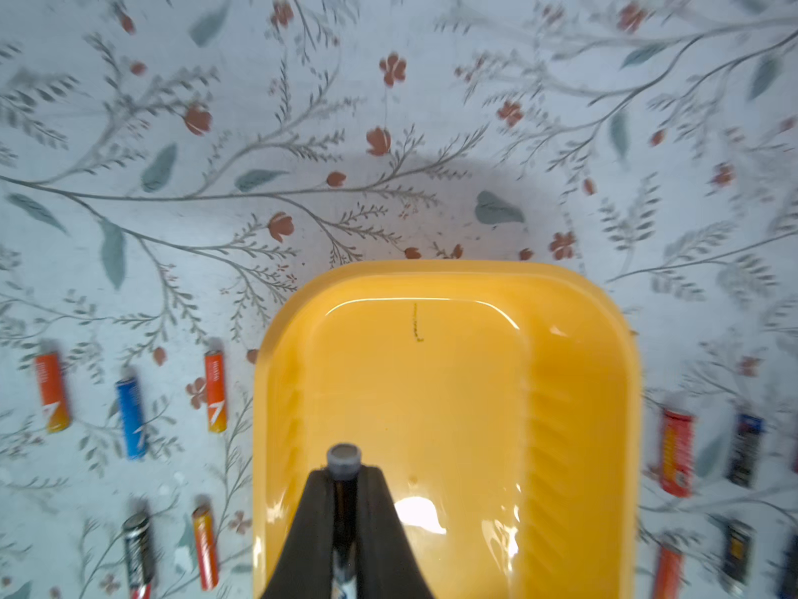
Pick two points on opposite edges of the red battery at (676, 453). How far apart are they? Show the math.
Actual size ≈ 4.8 cm
Opposite edges: (675, 495), (678, 411)
Apparent size = sqrt((678 - 675)^2 + (495 - 411)^2) = 84 px
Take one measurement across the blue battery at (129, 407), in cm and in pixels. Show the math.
Actual size ≈ 4.4 cm
Opposite edges: (125, 378), (138, 458)
Apparent size = sqrt((138 - 125)^2 + (458 - 378)^2) = 81 px
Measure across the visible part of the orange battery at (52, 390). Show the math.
Actual size ≈ 4.2 cm
Opposite edges: (45, 353), (60, 430)
Apparent size = sqrt((60 - 45)^2 + (430 - 353)^2) = 78 px
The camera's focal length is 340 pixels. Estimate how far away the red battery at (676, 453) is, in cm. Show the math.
Depth = focal length * actual size / apparent size = 340 * 4.8 / 84 = 19.4 cm
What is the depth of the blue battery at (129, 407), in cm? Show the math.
Depth = focal length * actual size / apparent size = 340 * 4.4 / 81 = 18.5 cm
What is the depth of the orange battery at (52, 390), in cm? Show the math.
Depth = focal length * actual size / apparent size = 340 * 4.2 / 78 = 18.3 cm
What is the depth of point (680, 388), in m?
0.20
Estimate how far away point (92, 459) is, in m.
0.20
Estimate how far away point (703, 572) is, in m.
0.21
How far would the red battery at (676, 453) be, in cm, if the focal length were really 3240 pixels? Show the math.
Depth = focal length * actual size / apparent size = 3240 * 4.8 / 84 = 185.1 cm
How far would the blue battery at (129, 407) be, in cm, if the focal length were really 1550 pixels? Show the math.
Depth = focal length * actual size / apparent size = 1550 * 4.4 / 81 = 84.2 cm
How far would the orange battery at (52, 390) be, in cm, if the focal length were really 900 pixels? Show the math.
Depth = focal length * actual size / apparent size = 900 * 4.2 / 78 = 48.5 cm
